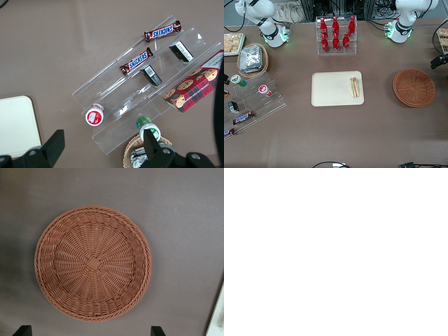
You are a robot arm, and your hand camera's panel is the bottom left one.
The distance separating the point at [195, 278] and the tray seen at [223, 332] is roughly 18 cm.
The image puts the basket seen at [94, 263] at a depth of 54 cm.
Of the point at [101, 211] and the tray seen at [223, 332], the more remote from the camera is the tray seen at [223, 332].
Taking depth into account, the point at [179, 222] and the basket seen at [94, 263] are 25 cm apart.
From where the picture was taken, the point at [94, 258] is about 54 cm away.
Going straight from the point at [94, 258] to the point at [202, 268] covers 29 cm.
